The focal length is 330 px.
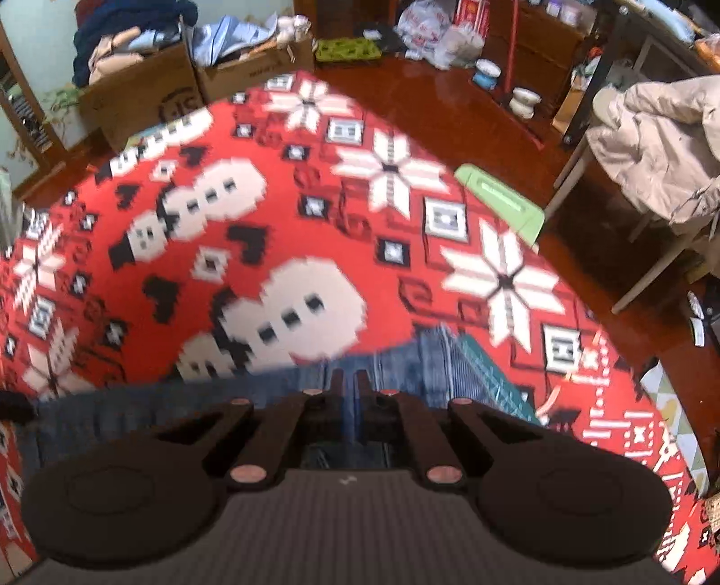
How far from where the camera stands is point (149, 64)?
2.529 ft

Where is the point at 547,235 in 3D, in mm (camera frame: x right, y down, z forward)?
(599, -185, 860)

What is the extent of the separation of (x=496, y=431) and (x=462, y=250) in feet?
0.564

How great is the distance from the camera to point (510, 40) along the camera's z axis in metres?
0.977

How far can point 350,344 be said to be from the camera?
19.5 centimetres

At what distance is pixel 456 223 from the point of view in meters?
0.236

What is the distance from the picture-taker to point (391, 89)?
46.64 inches

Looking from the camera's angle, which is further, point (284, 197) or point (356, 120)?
point (356, 120)

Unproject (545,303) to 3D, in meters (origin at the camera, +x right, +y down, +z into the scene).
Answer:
(0.141, 0.004, 0.208)

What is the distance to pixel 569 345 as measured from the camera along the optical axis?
0.194 meters

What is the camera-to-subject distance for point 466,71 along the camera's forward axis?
131.6 cm

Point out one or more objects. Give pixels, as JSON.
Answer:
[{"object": "low band", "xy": [405, 365]}]

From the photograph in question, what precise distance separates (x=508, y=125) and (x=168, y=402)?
1.430 metres

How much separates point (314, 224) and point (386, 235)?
0.051 meters

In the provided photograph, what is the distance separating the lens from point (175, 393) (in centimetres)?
17.1

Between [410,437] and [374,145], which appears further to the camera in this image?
[374,145]

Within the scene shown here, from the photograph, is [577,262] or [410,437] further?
[577,262]

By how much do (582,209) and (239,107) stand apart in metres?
1.119
